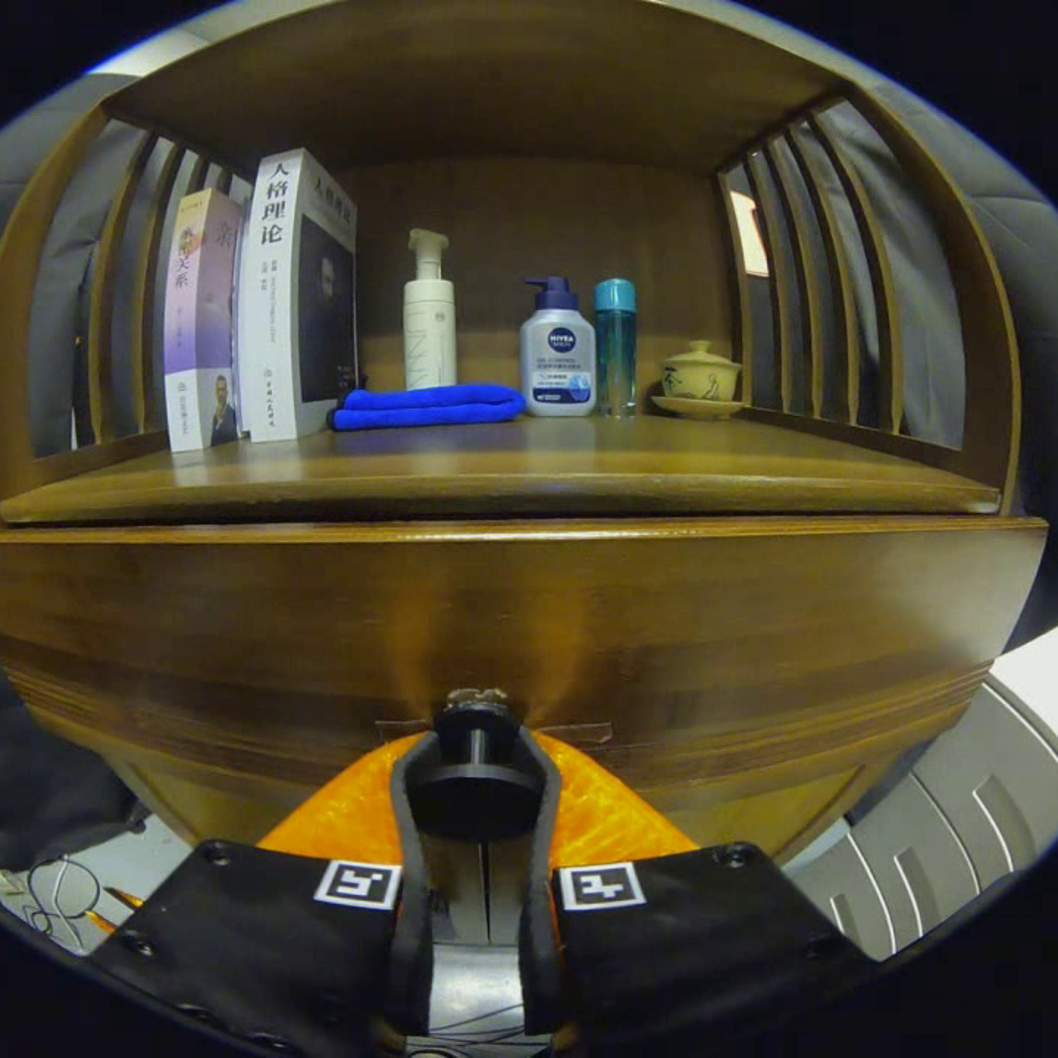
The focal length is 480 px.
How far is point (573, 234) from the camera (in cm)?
40.2
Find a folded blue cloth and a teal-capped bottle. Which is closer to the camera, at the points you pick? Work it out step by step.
Folded blue cloth: pixel (426, 406), depth: about 32.2 cm
Teal-capped bottle: pixel (617, 346), depth: about 36.1 cm
Compare the depths: 32.2 < 36.1
Answer: folded blue cloth
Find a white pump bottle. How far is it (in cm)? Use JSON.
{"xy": [426, 316], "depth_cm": 34.4}
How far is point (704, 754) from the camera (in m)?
0.159
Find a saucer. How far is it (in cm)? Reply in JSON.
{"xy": [700, 410], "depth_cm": 37.8}
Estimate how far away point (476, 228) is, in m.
0.402
